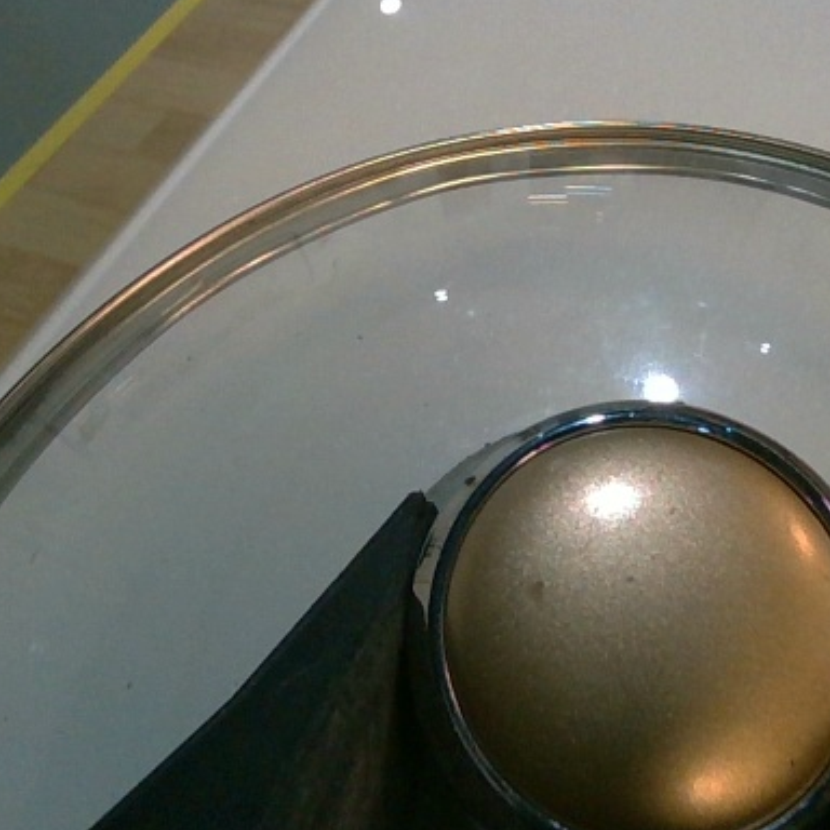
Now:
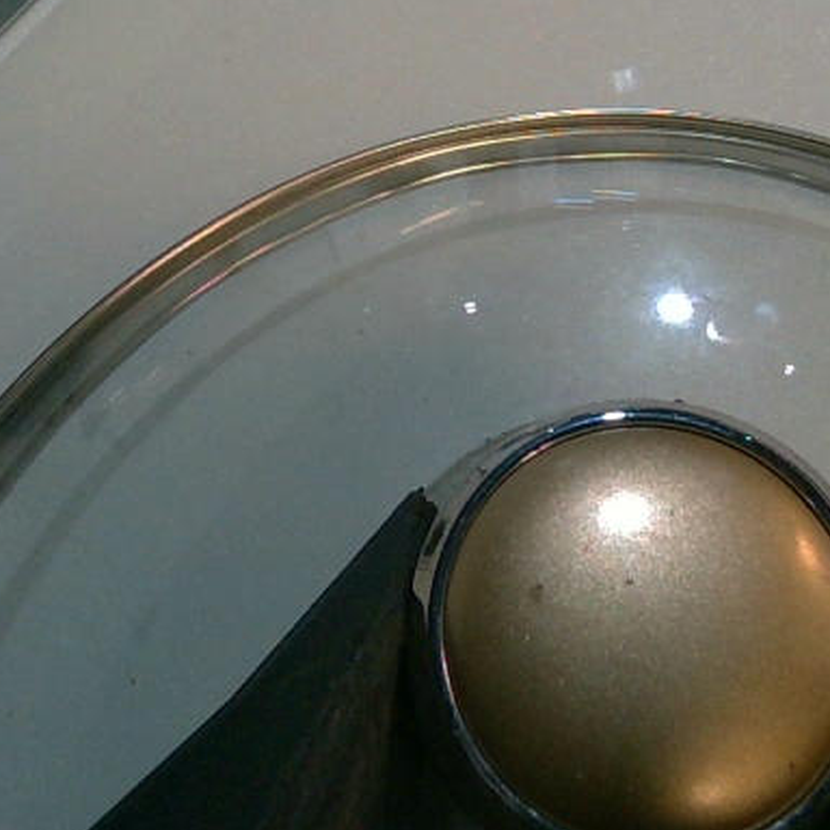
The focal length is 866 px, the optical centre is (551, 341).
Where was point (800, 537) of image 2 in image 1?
moved
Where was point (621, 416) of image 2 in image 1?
moved
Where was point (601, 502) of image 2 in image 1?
moved
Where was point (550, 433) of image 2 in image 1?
moved
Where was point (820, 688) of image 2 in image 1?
moved
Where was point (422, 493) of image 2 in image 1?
on the gripper
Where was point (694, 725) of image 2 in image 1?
moved
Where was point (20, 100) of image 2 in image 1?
hidden
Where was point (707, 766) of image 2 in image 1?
moved
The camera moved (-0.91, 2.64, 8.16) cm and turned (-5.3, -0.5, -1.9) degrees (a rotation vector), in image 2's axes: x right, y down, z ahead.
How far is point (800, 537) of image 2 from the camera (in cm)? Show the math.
Same point in image 1: it moved, so can't triangulate
Depth by eye: about 8.1 cm
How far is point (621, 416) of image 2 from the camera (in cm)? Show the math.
Same point in image 1: it moved, so can't triangulate
Depth by eye: about 8.8 cm
